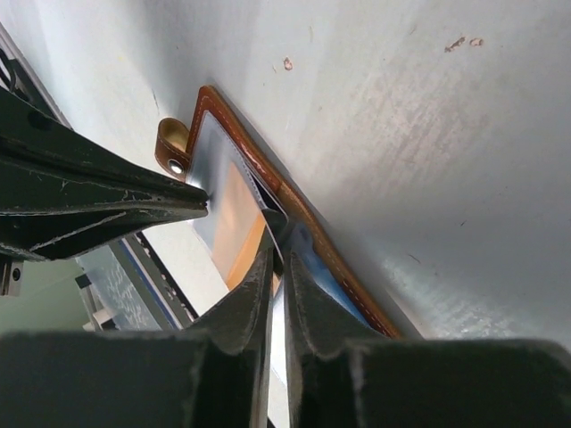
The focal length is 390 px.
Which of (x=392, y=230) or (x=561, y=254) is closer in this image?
(x=561, y=254)

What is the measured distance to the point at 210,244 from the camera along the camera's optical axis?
221mm

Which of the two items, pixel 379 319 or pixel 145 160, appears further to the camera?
pixel 145 160

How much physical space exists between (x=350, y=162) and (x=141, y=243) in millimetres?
291

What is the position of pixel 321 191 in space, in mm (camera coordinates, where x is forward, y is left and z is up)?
(139, -13, 8)

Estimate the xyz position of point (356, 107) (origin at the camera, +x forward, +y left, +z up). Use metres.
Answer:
(0.112, -0.021, 0.031)

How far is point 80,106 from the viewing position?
0.340 metres

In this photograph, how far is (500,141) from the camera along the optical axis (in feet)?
0.281

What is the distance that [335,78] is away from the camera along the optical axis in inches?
4.48

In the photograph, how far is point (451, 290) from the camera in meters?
0.112

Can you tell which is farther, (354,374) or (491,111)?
(491,111)

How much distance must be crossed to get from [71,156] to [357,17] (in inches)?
4.56

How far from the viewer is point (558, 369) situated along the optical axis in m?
0.032

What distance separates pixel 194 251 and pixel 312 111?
0.169m

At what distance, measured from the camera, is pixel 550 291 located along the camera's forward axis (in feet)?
0.297

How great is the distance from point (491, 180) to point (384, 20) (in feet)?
0.154

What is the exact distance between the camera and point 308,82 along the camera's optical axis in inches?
4.82

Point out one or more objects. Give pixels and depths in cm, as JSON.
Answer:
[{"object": "blue card", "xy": [320, 267], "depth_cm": 14.4}]
